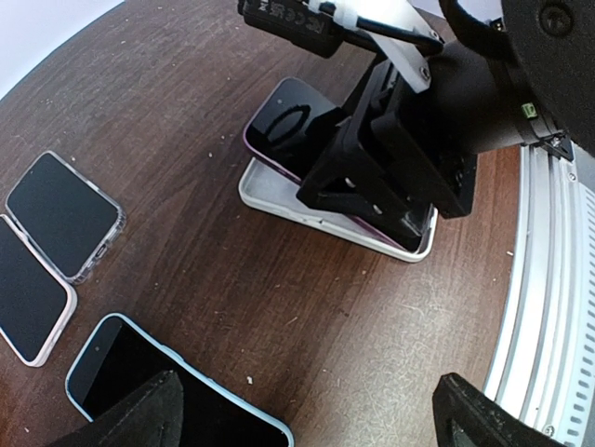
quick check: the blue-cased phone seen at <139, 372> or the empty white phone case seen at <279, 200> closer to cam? the blue-cased phone
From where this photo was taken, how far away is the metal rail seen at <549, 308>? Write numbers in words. twenty-one centimetres
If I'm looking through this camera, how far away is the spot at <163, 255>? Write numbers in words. twenty-one centimetres
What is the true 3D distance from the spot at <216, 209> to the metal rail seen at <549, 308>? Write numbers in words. twenty-nine centimetres
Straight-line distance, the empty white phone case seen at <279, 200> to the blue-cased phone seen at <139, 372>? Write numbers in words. fifteen centimetres
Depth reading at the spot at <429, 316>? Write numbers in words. twenty centimetres
